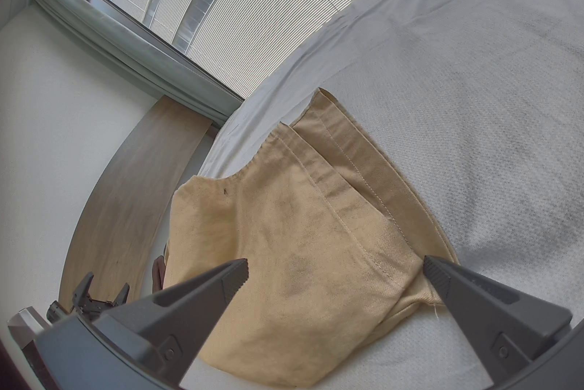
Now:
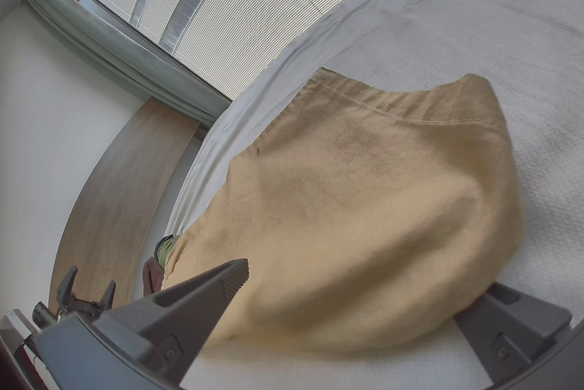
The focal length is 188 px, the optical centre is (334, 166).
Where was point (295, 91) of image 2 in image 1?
[298, 106]
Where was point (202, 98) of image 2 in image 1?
[214, 96]
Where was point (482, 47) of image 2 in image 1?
[495, 85]
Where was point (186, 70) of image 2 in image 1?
[199, 68]
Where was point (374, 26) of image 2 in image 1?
[381, 39]
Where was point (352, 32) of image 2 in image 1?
[358, 43]
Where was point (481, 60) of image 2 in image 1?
[491, 104]
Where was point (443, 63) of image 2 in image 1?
[449, 101]
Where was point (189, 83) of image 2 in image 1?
[202, 81]
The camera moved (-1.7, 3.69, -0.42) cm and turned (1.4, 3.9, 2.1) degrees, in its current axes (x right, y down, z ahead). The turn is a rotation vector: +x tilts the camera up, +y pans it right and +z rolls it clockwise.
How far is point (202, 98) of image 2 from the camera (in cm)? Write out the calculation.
Match in image 1: (214, 96)
Lens distortion: too large to triangulate
Depth by eye ≈ 95.9 cm
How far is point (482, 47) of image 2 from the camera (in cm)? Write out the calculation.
Match in image 1: (495, 85)
Lens distortion: too large to triangulate
Depth by eye ≈ 10.4 cm
